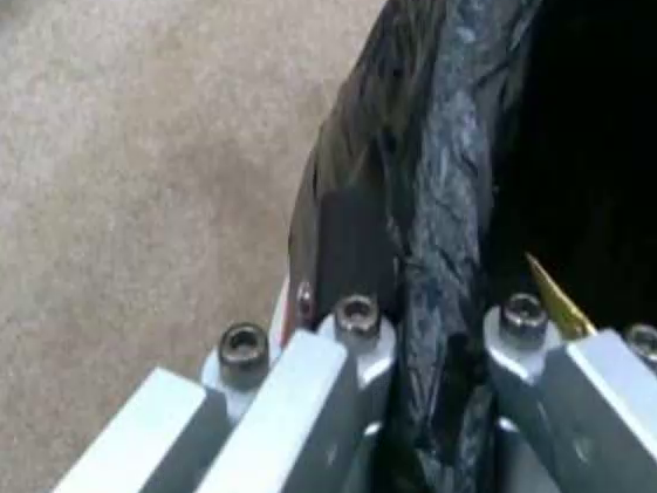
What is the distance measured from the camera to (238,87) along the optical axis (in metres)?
0.480

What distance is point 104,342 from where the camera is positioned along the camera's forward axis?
0.395 meters

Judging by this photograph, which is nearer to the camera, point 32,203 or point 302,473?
point 302,473

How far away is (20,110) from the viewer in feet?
1.462

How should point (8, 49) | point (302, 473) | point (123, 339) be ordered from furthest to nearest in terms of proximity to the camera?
point (8, 49) > point (123, 339) > point (302, 473)

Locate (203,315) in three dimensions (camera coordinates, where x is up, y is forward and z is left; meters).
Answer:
(-0.036, 0.410, 0.087)

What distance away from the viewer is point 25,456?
0.366 metres

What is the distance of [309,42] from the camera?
0.505m

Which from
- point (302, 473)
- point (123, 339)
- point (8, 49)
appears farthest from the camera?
point (8, 49)

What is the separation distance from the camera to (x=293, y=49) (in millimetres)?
501

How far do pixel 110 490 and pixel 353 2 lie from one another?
501 mm

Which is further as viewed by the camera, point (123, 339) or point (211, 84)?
point (211, 84)

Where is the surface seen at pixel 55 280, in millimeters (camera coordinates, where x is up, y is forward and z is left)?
(-17, 405, 189)

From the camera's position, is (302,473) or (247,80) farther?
(247,80)

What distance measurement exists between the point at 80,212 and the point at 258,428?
0.390 meters

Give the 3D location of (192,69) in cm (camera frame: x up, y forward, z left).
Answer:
(11.3, 47.9, 11.4)

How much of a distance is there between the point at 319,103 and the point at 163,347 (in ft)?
0.643

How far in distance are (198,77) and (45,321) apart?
18.5 centimetres

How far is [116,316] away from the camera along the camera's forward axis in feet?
1.318

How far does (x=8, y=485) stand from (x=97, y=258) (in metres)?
0.119

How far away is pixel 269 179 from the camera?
1.486ft

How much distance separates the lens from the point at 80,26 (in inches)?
18.91

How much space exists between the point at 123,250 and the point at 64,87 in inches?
4.85
